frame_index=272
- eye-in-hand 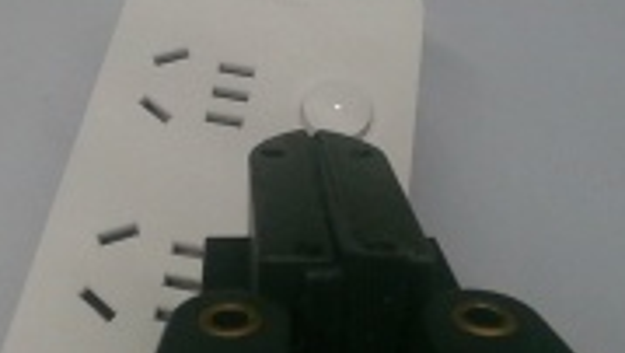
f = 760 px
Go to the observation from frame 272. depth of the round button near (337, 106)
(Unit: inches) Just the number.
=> 6.2
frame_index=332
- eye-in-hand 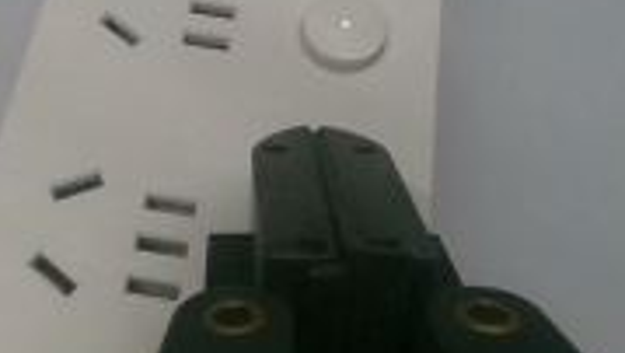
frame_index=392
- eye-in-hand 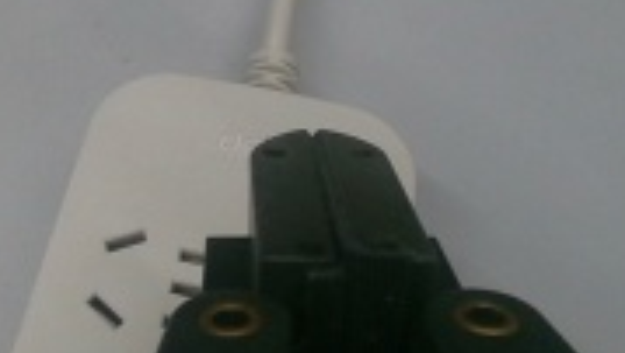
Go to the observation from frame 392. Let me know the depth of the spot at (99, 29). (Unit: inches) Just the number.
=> 7.7
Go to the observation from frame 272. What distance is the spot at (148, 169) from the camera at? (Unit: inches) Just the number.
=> 5.7
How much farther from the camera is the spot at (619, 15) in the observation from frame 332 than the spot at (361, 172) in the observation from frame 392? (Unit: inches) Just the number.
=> 3.4
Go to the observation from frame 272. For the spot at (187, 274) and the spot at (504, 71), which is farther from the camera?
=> spot at (504, 71)
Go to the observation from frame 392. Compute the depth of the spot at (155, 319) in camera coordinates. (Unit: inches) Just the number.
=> 5.2
